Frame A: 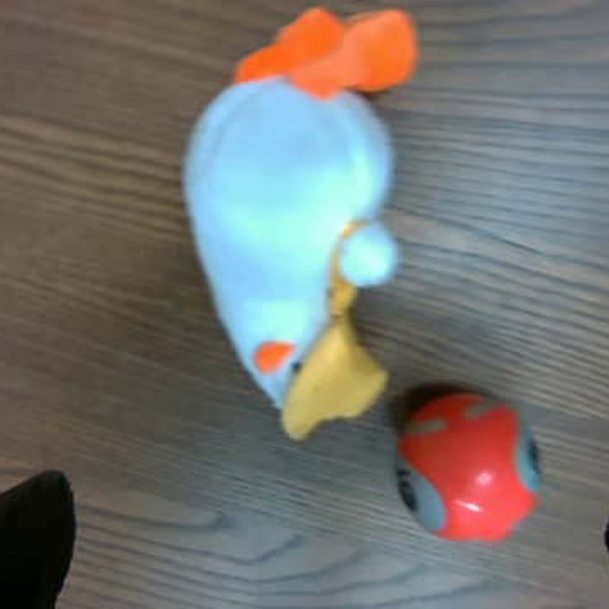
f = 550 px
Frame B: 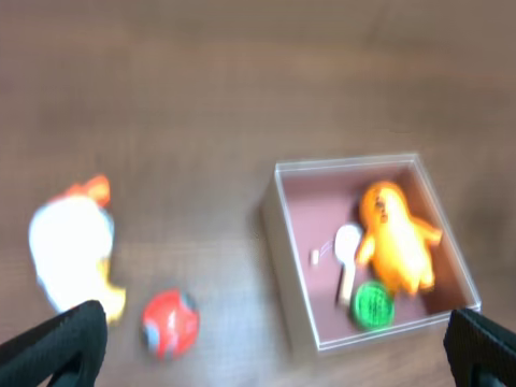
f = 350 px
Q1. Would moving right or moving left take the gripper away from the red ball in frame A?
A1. Left.

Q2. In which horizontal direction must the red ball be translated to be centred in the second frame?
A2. Right.

